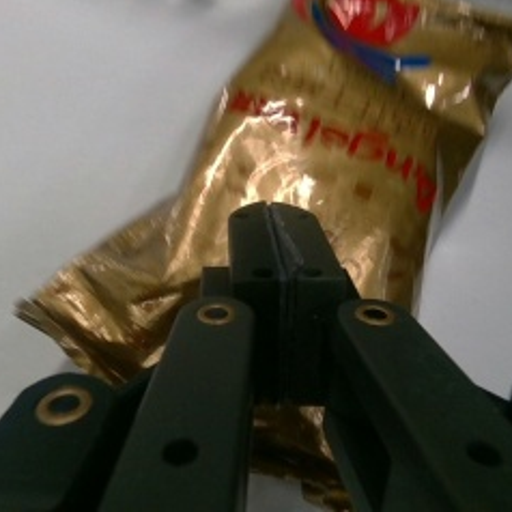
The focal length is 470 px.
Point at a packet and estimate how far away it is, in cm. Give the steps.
Pixel: (345, 130)
Edges: (213, 112), (414, 291)
Size in the image = √((414 - 213)² + (291 - 112)²) = 269 px
True size ≈ 7.4 cm
Distance from the camera = focal length × true size / size in the image = 470 × 7.4 / 269 = 12.9 cm
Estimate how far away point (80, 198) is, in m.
0.156
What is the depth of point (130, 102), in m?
0.184
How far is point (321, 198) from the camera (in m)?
0.122
